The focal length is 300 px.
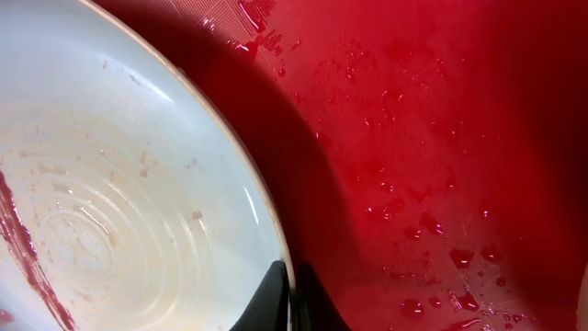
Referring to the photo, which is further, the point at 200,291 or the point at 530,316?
the point at 200,291

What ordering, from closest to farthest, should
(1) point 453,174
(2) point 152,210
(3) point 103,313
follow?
(1) point 453,174 < (2) point 152,210 < (3) point 103,313

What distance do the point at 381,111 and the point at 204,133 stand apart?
5.3 centimetres

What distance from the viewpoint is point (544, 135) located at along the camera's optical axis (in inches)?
2.72

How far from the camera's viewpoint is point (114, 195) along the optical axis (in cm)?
11.2

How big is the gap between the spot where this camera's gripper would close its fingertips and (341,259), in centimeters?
1.7

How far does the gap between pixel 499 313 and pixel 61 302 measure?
0.609 feet

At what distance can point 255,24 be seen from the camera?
0.077m

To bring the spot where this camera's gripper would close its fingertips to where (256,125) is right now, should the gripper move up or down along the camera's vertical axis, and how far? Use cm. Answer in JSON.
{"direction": "up", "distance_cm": 4.6}

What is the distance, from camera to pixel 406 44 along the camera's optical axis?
0.070 metres

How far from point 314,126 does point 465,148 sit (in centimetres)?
3.9

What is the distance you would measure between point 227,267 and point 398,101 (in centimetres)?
8.0

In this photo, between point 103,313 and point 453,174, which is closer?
point 453,174

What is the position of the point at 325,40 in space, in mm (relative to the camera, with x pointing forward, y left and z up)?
(74, -9, 31)

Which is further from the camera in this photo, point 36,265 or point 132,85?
point 36,265

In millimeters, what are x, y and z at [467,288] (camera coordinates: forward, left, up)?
(88, -52, -37)

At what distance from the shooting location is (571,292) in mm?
80

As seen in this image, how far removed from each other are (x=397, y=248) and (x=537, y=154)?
4.3cm

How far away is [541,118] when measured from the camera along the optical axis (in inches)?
2.68

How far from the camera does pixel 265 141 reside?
0.088 m

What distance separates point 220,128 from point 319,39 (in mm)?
38

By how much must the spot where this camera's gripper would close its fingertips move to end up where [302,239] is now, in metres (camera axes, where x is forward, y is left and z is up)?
(0.002, -0.004, 0.011)

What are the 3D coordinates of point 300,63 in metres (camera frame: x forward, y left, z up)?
(0.078, -0.002, 0.026)

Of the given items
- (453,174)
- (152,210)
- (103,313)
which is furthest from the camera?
(103,313)

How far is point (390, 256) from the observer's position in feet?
0.297

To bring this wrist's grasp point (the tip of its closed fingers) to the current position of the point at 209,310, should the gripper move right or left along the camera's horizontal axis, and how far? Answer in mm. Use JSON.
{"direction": "left", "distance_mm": 32}

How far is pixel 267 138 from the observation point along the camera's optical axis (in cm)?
8.7
